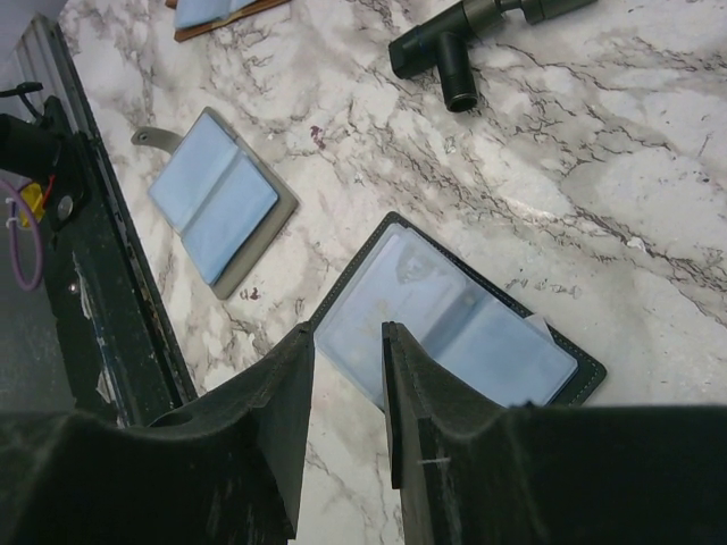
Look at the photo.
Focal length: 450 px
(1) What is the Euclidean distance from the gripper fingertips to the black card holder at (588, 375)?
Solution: 5.5 inches.
